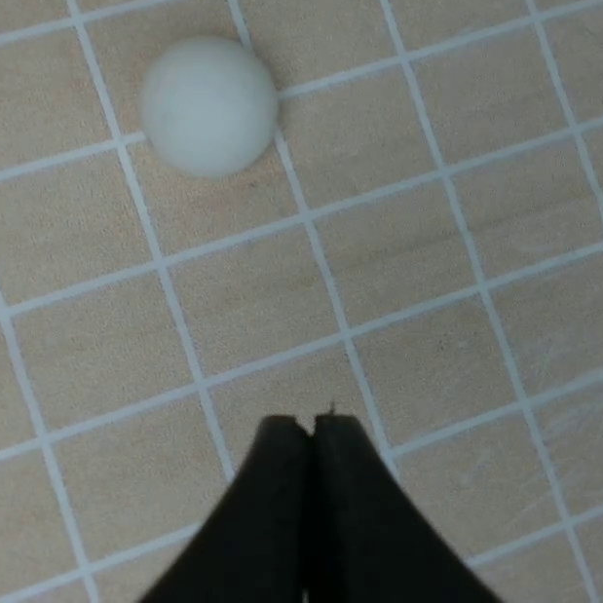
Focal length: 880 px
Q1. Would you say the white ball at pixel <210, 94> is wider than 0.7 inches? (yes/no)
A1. yes

